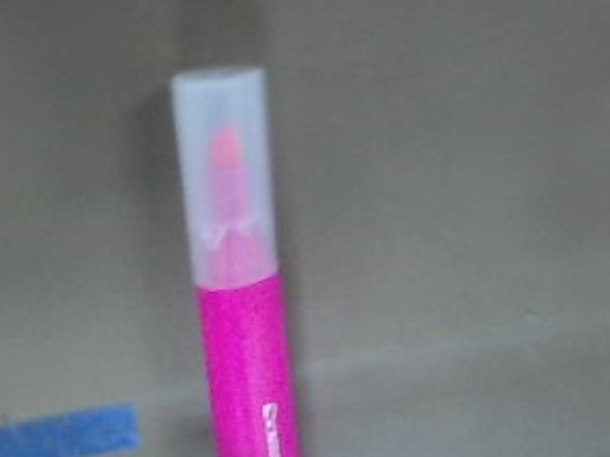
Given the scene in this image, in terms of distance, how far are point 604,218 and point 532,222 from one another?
1.3 centimetres

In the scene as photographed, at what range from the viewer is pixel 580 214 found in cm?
17.4

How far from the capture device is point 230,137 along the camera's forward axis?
16.3 centimetres

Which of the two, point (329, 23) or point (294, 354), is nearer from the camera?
point (329, 23)

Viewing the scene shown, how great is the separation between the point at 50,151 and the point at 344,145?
0.054 m

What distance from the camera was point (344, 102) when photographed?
16.9 centimetres

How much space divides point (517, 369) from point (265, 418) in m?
0.048

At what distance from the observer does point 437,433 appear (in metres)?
0.190

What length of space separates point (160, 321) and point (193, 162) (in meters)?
0.035

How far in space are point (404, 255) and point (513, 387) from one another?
34 millimetres

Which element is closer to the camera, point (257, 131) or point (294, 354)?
point (257, 131)

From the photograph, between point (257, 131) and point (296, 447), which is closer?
point (257, 131)

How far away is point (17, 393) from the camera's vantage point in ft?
0.624

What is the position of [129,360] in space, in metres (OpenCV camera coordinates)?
(-0.034, 0.026, 0.187)

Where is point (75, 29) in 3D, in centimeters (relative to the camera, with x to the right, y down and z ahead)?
(-4.1, -3.5, 16.6)

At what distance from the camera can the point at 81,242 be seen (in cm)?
17.9

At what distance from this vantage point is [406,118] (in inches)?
6.67

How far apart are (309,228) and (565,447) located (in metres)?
0.066

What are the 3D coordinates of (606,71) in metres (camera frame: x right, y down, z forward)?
(0.052, -0.027, 0.166)

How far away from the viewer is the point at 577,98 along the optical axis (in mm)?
167

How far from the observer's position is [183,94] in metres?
0.164
